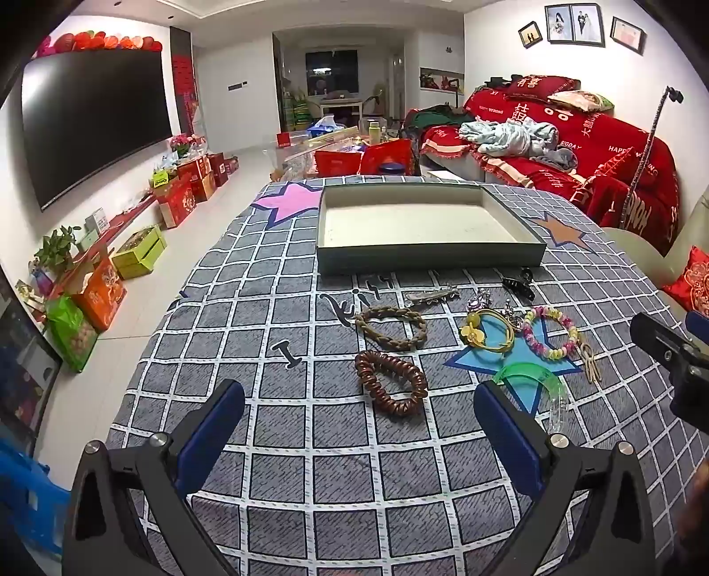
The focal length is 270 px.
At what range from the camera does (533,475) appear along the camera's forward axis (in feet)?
0.180

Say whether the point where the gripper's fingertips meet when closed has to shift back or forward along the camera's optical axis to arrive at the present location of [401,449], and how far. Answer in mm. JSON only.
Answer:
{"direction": "forward", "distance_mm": 29}

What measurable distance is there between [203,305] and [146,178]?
2.699 meters

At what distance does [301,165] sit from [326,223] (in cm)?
61.4

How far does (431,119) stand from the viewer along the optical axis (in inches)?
90.28

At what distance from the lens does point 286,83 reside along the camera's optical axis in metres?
4.010

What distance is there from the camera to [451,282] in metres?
0.283

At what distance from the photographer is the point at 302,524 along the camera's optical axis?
122mm

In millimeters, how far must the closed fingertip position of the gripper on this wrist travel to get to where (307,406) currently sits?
78

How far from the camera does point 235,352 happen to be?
22.3cm

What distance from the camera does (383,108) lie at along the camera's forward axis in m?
4.614

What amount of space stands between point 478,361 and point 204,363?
0.237 m

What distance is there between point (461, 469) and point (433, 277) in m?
0.200

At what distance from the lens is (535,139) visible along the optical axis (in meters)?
1.224

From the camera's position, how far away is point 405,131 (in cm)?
253.4

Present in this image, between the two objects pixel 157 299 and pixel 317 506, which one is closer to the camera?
pixel 317 506

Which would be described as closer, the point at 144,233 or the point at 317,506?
the point at 317,506

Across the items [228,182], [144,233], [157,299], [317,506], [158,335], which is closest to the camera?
[317,506]

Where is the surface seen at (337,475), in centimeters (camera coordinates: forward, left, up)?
(14.8, 1.3, -10.9)

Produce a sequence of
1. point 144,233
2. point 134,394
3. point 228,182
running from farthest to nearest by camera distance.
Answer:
point 228,182, point 144,233, point 134,394

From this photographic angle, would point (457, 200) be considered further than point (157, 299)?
No

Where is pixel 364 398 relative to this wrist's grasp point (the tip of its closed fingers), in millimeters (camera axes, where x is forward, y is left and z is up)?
(59, -5, -34)

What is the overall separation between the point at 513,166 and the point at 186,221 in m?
2.378

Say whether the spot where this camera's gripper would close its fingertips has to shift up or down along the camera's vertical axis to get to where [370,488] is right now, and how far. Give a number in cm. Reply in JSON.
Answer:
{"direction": "down", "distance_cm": 7.9}

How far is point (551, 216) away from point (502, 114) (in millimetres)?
2271

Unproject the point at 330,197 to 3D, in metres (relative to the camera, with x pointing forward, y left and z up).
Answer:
(0.433, 0.045, 0.176)

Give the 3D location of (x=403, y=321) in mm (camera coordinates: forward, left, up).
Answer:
(245, -41, -17)
